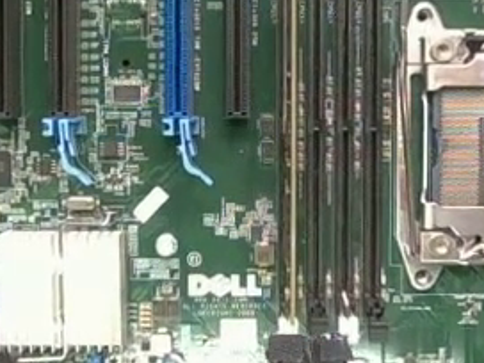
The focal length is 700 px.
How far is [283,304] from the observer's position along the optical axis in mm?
257

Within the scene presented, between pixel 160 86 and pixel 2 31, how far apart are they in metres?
0.06

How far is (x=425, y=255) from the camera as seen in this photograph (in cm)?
25.2

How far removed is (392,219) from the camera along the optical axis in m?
0.25

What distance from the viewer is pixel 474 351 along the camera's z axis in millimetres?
259

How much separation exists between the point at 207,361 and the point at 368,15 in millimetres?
139

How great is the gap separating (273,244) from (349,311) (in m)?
0.04

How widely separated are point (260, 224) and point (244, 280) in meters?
0.02

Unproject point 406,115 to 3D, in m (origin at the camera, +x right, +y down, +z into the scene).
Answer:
(0.059, -0.024, 0.248)

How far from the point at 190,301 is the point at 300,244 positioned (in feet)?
0.15

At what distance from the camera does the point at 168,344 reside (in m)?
0.26

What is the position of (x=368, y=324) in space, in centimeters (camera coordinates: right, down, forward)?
(4.6, 5.1, 25.4)

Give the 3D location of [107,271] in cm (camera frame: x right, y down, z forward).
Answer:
(-4.7, 3.1, 25.0)

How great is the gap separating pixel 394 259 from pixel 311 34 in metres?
0.09

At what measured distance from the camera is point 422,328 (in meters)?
0.26

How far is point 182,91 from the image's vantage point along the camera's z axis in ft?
0.80

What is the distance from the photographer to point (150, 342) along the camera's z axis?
0.859 feet

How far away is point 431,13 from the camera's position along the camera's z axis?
0.810 ft
